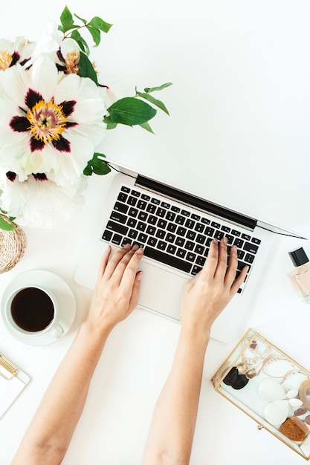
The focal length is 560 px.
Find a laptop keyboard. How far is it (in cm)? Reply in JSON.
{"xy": [173, 231], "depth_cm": 99.9}
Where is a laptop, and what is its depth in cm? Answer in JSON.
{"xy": [178, 244], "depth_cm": 100.1}
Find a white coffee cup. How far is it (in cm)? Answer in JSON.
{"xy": [33, 313], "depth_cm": 99.1}
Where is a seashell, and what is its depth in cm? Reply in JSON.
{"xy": [270, 390], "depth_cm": 102.4}
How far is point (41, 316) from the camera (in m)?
0.991
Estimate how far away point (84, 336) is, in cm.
100.8
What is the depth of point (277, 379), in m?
1.028
